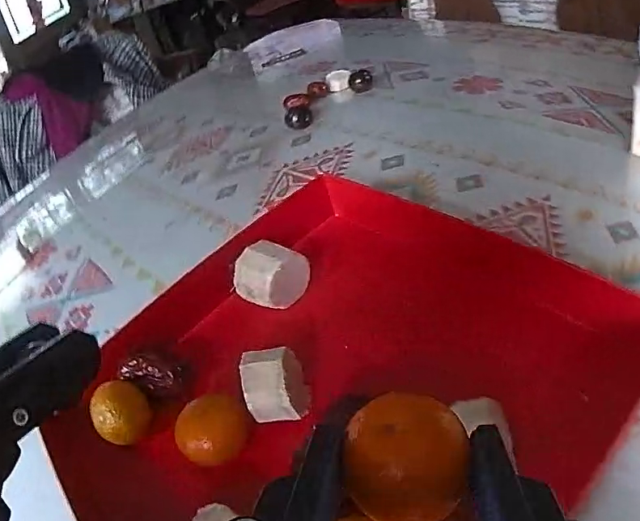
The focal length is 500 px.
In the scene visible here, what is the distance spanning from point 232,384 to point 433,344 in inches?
4.14

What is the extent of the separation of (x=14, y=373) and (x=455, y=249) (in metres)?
0.216

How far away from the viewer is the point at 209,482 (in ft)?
0.686

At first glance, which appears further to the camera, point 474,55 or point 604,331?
point 474,55

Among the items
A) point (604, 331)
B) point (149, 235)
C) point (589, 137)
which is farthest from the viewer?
point (149, 235)

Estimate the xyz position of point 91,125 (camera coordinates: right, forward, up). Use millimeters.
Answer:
(-536, 1041, 316)

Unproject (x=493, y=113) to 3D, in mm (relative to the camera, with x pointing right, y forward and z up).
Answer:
(149, 407, 133)

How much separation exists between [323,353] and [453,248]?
89 millimetres

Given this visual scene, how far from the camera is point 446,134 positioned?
396 millimetres

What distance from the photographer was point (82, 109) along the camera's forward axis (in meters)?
1.008

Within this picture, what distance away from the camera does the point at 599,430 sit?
17.2 centimetres

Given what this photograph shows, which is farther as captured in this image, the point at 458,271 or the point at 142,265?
the point at 142,265

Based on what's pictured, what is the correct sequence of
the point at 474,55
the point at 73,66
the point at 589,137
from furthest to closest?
the point at 73,66
the point at 474,55
the point at 589,137

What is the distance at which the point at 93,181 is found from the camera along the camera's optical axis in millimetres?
563

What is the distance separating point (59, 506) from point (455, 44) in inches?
24.72

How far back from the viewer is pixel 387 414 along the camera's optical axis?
4.25 inches

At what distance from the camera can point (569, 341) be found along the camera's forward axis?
0.209 meters

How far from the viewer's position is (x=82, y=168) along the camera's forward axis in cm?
62.7

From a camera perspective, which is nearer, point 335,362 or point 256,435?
point 256,435

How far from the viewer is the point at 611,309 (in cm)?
19.2

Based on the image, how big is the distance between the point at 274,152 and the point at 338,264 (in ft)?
0.641

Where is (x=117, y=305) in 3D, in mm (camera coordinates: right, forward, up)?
(-151, 347, -30)

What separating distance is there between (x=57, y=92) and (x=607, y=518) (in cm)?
117.5
